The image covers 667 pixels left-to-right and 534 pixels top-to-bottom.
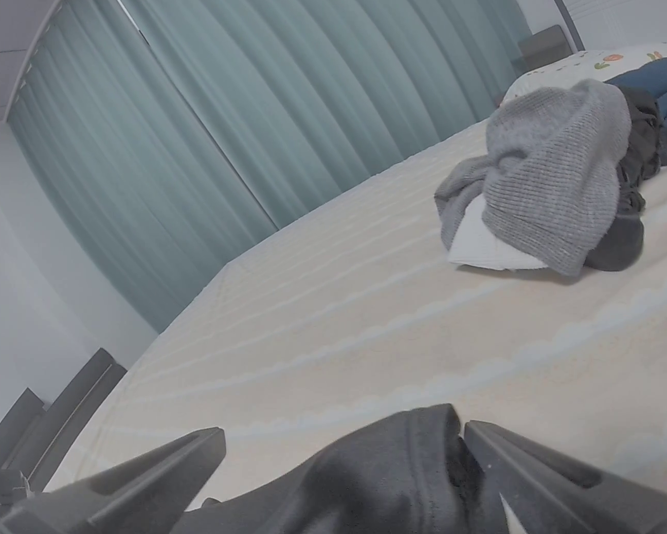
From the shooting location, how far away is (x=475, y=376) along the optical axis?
5.65 inches

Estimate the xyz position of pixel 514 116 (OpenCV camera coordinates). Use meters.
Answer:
(0.168, -0.147, 0.206)

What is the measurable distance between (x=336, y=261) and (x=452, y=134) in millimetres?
1135

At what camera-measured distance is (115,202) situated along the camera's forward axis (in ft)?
5.213

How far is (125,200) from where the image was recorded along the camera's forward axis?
156.6cm

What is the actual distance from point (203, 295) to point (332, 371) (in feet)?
3.333

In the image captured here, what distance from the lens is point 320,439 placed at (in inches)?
6.60

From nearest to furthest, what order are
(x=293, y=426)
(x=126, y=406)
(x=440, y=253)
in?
(x=293, y=426)
(x=440, y=253)
(x=126, y=406)

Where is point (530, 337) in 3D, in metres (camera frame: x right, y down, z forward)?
(0.126, 0.042, 0.141)

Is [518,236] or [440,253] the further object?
[440,253]

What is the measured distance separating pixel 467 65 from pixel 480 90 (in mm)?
138

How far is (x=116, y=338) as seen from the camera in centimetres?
179.4

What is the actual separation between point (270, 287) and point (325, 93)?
3.572 feet

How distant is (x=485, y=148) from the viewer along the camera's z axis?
0.531 meters

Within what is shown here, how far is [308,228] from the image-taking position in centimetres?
86.8

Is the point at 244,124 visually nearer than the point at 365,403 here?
No

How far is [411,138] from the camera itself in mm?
1226

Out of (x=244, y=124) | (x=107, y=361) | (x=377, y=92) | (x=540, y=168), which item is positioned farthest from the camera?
(x=107, y=361)

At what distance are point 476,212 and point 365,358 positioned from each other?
163mm

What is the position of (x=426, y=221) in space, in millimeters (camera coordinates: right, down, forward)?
(136, -68, 381)

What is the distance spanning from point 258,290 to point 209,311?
243 millimetres

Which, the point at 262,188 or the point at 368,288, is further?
the point at 262,188

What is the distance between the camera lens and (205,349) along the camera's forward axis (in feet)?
1.561
